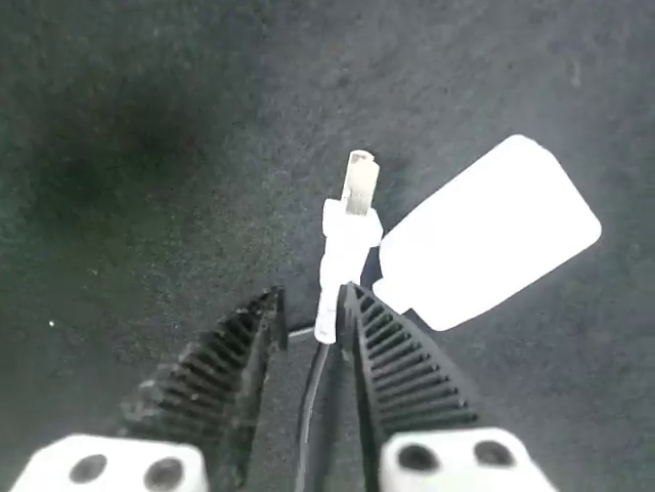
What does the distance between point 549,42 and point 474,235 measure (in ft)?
0.16

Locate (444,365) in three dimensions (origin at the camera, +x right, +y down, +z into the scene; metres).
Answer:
(0.026, 0.026, 0.097)

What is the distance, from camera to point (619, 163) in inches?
4.96

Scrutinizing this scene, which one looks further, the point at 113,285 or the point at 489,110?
the point at 113,285

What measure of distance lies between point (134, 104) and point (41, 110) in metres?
0.03

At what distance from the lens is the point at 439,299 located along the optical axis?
0.418 feet

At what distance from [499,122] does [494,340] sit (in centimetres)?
7.0

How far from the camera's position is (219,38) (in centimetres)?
11.5

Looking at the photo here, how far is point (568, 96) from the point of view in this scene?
0.390 ft

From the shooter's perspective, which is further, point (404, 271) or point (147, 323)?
point (147, 323)

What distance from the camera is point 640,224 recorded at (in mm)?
133

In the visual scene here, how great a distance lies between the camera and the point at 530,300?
0.14 meters

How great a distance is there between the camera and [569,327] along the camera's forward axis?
0.15m

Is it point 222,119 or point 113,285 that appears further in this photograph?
point 113,285

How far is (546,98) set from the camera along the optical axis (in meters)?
0.12

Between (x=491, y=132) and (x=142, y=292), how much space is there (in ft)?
0.37

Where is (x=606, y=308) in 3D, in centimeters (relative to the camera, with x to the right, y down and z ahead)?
(8.8, 2.1, 14.5)

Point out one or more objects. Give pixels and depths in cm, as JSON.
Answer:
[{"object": "small white two-prong plug", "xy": [348, 232], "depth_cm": 12.2}]
